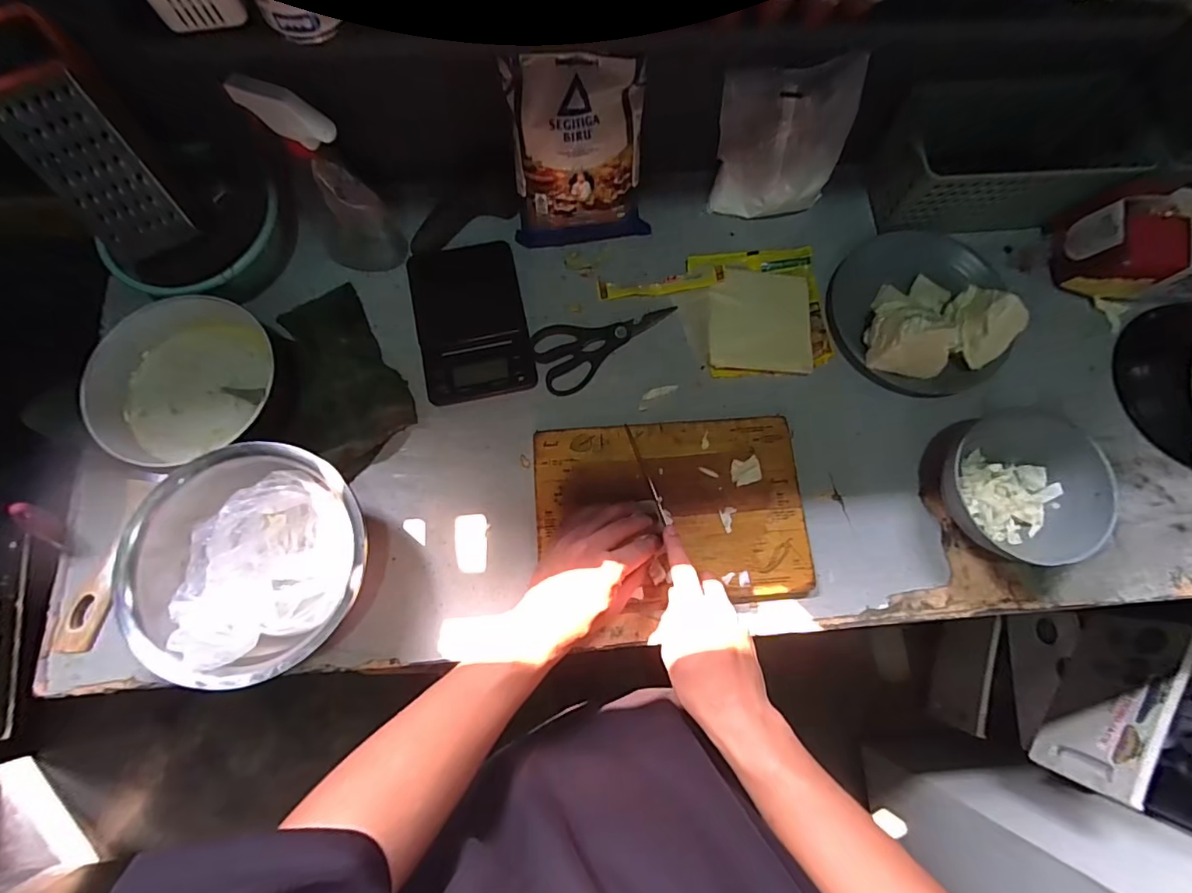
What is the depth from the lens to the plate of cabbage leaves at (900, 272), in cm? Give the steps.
Edge pixels: (827, 287), (1006, 287)
Real span parallel to the image plane: about 21.5 cm
Span in the image = 1006 - 827 = 179 px
Focal length: about 520 px
Distance from the camera = focal length * real span / span in the image = 520 * 21.5 / 179 = 62.5 cm
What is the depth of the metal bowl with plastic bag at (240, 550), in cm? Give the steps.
Edge pixels: (114, 565), (366, 565)
Real span parallel to the image plane: about 25.2 cm
Span in the image = 366 - 114 = 252 px
Distance from the camera = focal length * real span / span in the image = 520 * 25.2 / 252 = 52.0 cm
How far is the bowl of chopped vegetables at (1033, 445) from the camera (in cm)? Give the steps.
Edge pixels: (940, 487), (1117, 488)
Real span parallel to the image plane: about 19.5 cm
Span in the image = sqrt((1117 - 940)^2 + (488 - 487)^2) = 177 px
Distance from the camera = focal length * real span / span in the image = 520 * 19.5 / 177 = 57.3 cm
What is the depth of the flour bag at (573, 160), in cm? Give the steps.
Edge pixels: (573, 51), (573, 243)
Real span parallel to the image plane: about 22.8 cm
Span in the image = 243 - 51 = 192 px
Distance from the camera = focal length * real span / span in the image = 520 * 22.8 / 192 = 61.8 cm
